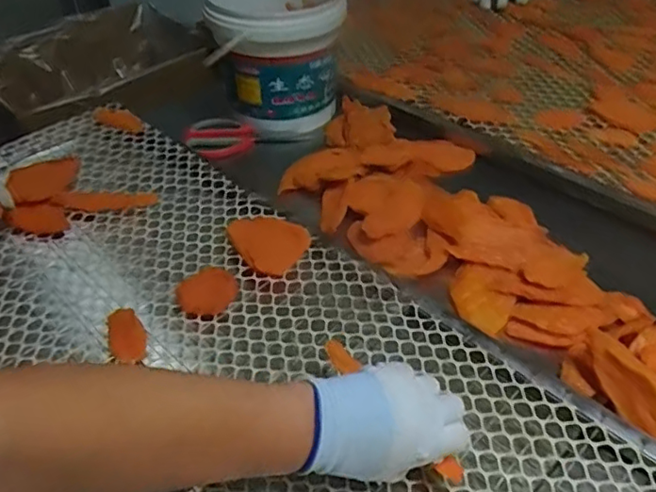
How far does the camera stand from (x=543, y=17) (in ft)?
3.67

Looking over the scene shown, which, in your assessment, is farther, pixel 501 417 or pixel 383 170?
pixel 383 170

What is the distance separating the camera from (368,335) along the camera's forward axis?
1.850 ft

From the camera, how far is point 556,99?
869 mm

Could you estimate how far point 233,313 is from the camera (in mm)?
593

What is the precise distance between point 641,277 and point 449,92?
38.3 centimetres

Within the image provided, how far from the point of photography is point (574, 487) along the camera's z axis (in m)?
0.46

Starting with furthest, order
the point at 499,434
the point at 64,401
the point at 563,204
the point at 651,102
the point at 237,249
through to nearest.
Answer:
the point at 651,102, the point at 563,204, the point at 237,249, the point at 499,434, the point at 64,401

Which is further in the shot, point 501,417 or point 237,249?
point 237,249

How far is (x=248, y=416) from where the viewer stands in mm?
353

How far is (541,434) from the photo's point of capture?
0.49m

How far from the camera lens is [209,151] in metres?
0.83

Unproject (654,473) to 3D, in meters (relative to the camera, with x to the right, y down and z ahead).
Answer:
(0.255, 0.178, 0.456)

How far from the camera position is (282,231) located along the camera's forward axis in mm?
665

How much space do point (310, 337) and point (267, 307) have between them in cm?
6.2

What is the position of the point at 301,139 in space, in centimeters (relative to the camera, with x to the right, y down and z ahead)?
(-4.1, -16.0, 88.1)

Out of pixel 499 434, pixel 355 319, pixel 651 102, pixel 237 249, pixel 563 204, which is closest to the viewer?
pixel 499 434

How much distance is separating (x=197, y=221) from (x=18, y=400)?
1.424ft

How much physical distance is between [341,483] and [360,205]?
1.080 feet

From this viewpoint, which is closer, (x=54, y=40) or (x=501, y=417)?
(x=501, y=417)

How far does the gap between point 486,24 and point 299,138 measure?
0.45 meters

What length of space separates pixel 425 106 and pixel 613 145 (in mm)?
260

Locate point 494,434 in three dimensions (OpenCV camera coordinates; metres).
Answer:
(0.140, 0.158, 0.492)
